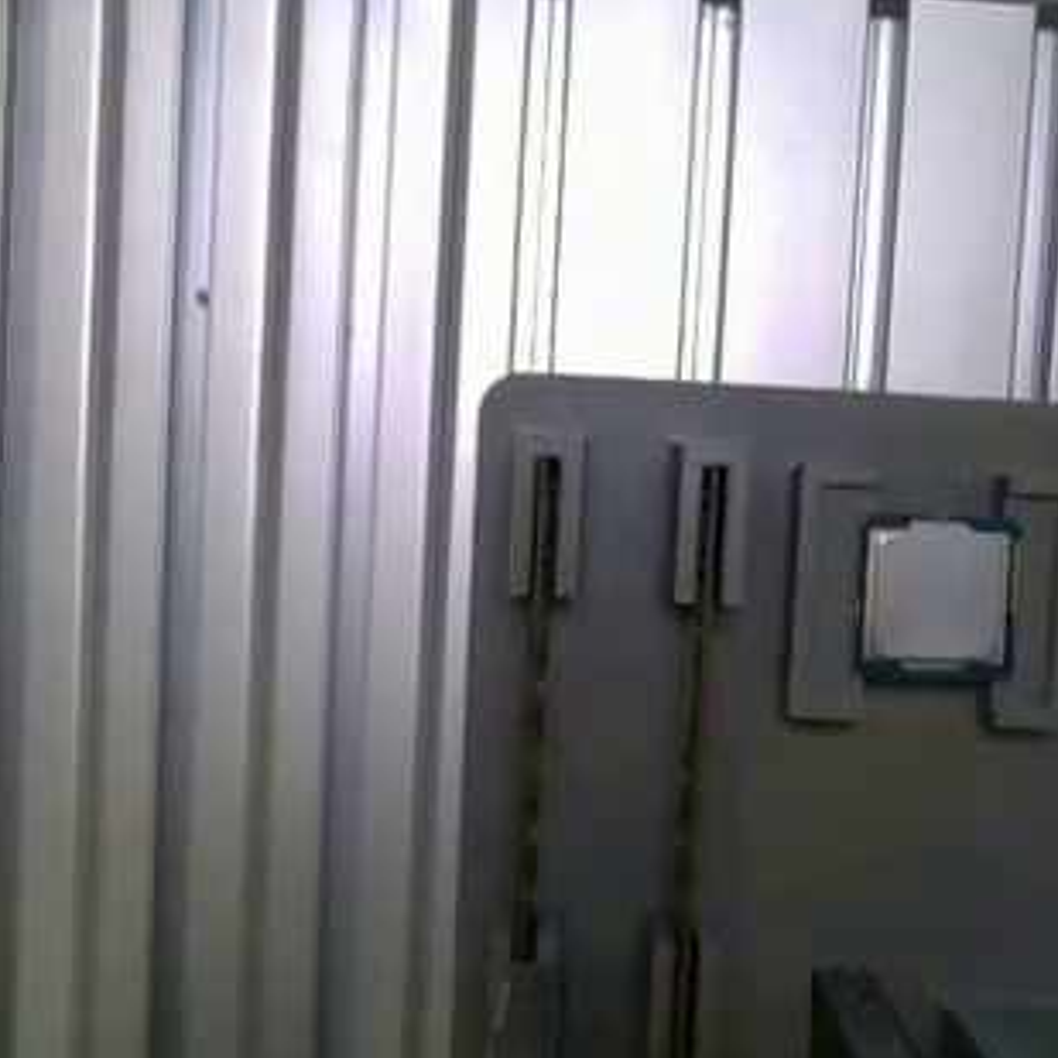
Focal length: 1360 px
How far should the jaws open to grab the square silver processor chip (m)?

approx. 0.03 m

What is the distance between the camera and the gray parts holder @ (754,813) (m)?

approx. 0.31 m

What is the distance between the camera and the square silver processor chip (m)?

approx. 0.30 m

